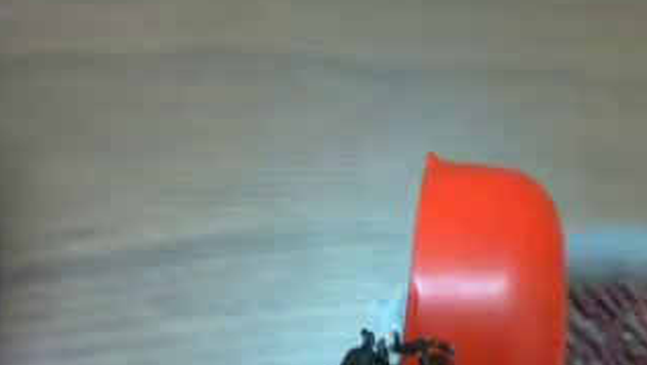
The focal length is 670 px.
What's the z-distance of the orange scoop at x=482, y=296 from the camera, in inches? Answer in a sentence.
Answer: The depth of the orange scoop at x=482, y=296 is 4.3 inches.
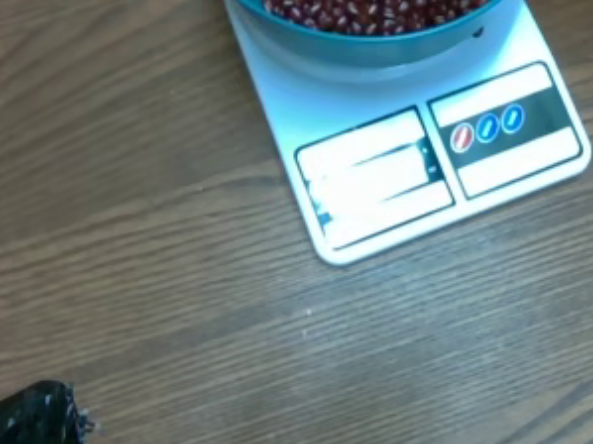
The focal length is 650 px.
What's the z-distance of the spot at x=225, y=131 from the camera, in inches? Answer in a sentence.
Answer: The depth of the spot at x=225, y=131 is 14.1 inches.
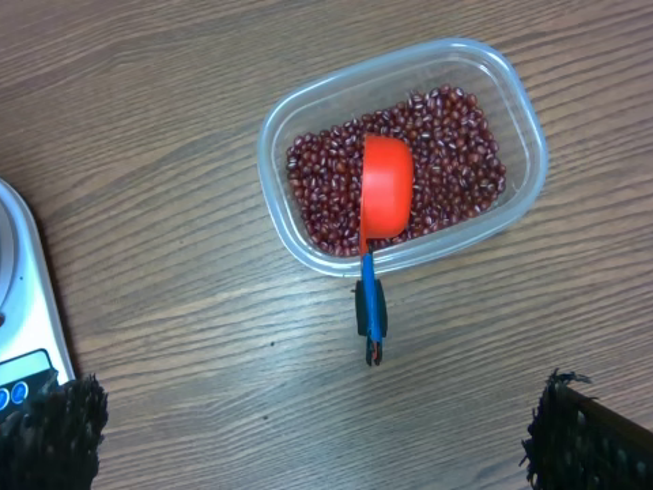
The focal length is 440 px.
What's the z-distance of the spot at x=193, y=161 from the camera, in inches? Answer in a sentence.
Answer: The depth of the spot at x=193, y=161 is 13.2 inches.
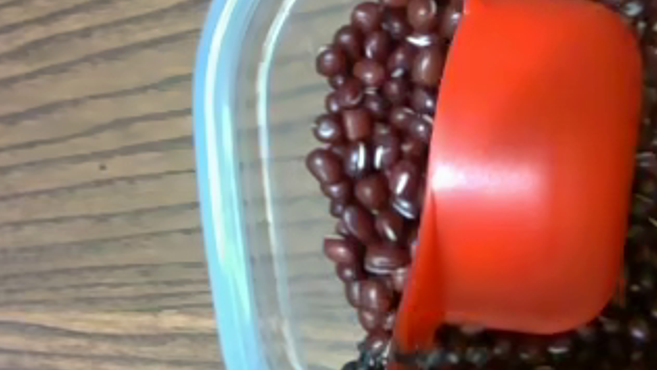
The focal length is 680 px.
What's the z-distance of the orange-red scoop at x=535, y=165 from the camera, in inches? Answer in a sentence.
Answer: The depth of the orange-red scoop at x=535, y=165 is 4.1 inches.
